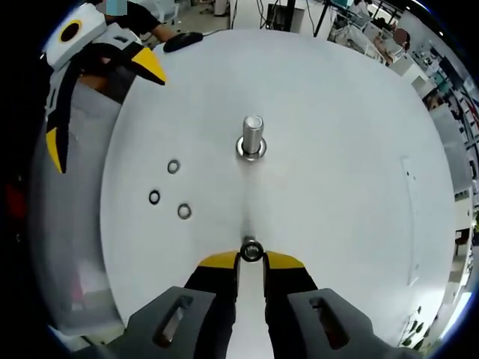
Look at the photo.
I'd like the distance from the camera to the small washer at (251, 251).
123 millimetres from the camera.

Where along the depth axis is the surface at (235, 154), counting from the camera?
Estimated at 196 millimetres.

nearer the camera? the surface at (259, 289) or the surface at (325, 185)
Should be the surface at (259, 289).

